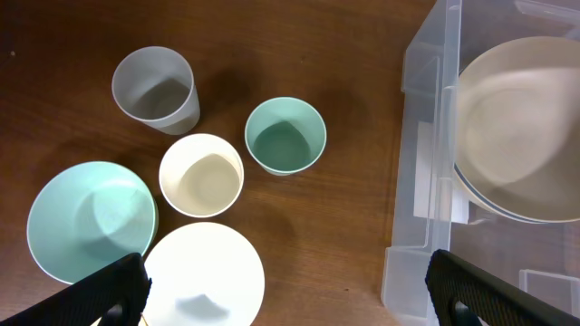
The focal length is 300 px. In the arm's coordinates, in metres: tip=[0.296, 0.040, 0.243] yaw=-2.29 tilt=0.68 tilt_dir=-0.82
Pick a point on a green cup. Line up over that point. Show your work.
Green cup: at (285, 126)
Where the gripper would land: (272, 240)
Error right in the picture ≈ 0.012 m
Error up in the picture ≈ 0.134 m
Picture right, in the arm's axes = (cos(yaw), sin(yaw)) = (cos(-2.29), sin(-2.29)) = (-0.659, -0.752)
Picture up, in the arm's axes = (-sin(yaw), cos(yaw)) = (0.752, -0.659)
Move = error right * picture right + error up * picture up = 0.012 * (-0.659, -0.752) + 0.134 * (0.752, -0.659) = (0.093, -0.097) m
Goal = tip + move = (0.296, 0.040) + (0.093, -0.097) = (0.389, -0.057) m
Length of the move = sqrt(0.093^2 + (-0.097)^2) = 0.134 m
Lined up already (within 0.02 m)? 0.134 >= 0.02, so no
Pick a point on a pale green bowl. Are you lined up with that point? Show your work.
Pale green bowl: at (93, 211)
Where the gripper would land: (272, 240)
Error right in the picture ≈ -0.203 m
Error up in the picture ≈ 0.031 m
Picture right, in the arm's axes = (cos(yaw), sin(yaw)) = (cos(-2.29), sin(-2.29)) = (-0.659, -0.752)
Picture up, in the arm's axes = (-sin(yaw), cos(yaw)) = (0.752, -0.659)
Move = error right * picture right + error up * picture up = -0.203 * (-0.659, -0.752) + 0.031 * (0.752, -0.659) = (0.157, 0.132) m
Goal = tip + move = (0.296, 0.040) + (0.157, 0.132) = (0.453, 0.172) m
Length of the move = sqrt(0.157^2 + 0.132^2) = 0.205 m
Lined up (within 0.02 m)? 0.205 >= 0.02, so no
